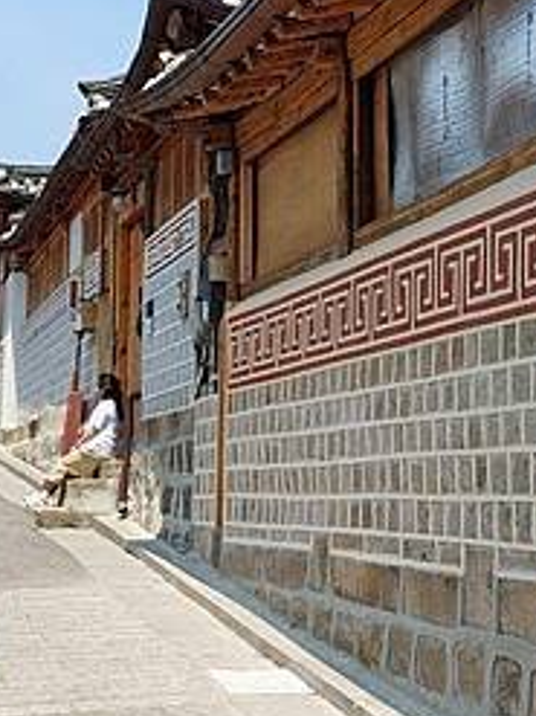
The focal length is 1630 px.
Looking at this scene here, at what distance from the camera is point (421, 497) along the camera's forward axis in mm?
7941

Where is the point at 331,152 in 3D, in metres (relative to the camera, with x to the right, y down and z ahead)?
(0.38, -1.23, 9.69)

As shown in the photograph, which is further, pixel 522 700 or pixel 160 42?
pixel 160 42

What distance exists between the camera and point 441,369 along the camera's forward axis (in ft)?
25.2

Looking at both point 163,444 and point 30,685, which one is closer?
point 30,685

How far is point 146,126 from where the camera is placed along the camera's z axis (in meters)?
15.5

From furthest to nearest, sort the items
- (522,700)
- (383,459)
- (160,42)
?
(160,42)
(383,459)
(522,700)

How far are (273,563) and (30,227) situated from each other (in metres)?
15.5

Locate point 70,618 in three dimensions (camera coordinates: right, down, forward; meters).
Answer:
(-1.28, 1.70, 10.83)

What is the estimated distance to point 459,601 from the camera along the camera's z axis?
7.37 m

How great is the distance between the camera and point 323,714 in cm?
810

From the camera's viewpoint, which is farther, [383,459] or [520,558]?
[383,459]

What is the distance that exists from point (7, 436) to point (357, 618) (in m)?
19.5

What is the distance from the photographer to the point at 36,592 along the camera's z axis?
39.1 feet

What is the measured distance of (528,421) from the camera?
6.62m

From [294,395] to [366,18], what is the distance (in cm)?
261

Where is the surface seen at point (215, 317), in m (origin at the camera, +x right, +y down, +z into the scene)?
(-0.39, -0.31, 12.40)

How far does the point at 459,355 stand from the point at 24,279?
21807 mm

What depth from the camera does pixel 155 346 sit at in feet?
51.3

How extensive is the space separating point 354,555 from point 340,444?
0.67m

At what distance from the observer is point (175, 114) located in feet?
37.9

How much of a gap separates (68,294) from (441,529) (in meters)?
15.2

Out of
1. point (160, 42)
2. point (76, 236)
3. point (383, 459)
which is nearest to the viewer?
point (383, 459)
